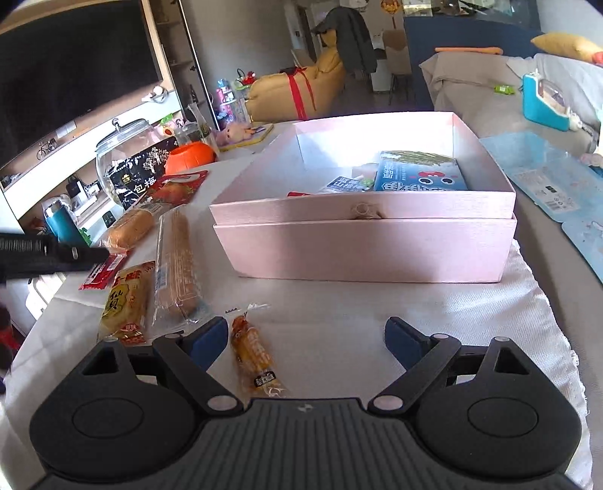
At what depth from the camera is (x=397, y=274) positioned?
0.570 feet

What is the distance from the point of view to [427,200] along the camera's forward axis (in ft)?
0.449

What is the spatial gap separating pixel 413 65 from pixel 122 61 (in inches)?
85.38

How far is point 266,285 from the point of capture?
206 millimetres

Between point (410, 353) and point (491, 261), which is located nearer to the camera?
point (410, 353)

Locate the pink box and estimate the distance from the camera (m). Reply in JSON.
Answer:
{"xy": [361, 241], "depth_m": 0.165}

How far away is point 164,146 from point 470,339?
0.849 m

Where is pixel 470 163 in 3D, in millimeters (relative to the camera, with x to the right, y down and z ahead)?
(148, -81, 210)

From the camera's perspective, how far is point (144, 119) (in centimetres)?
74.6

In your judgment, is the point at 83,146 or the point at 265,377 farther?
the point at 83,146

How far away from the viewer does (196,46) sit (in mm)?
2256

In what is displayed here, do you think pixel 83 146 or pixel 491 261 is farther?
pixel 83 146

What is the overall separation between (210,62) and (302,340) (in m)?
3.443

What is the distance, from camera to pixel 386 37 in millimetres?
2166

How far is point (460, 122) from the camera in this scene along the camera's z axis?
9.00 inches

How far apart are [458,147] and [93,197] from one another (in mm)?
2221

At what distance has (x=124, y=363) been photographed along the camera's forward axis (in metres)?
0.061

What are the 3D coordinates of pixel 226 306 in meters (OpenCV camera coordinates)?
(-0.058, 0.038, 0.199)
